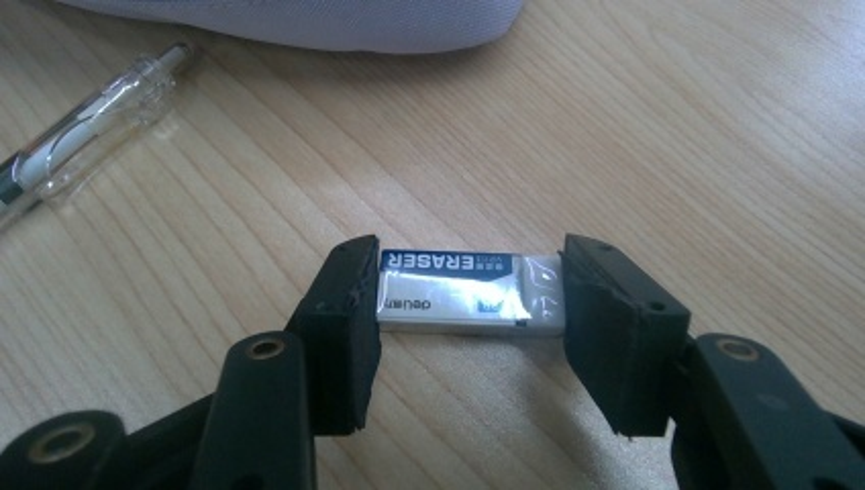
Estimate the distance from the camera to the table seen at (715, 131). No need to be exact.
Answer: 5 inches or so.
What is the direct line distance between the eraser seen at (470, 292) and the table seen at (715, 131)? No need to be exact.
Answer: Around 4 inches, point to point.
Depth of the eraser from the viewer? No need to be exact.
Answer: It's roughly 3 inches from the lens.
Is the breadth of the eraser smaller than 1.5 inches? Write 1 for yes and 0 for no.
Answer: 1
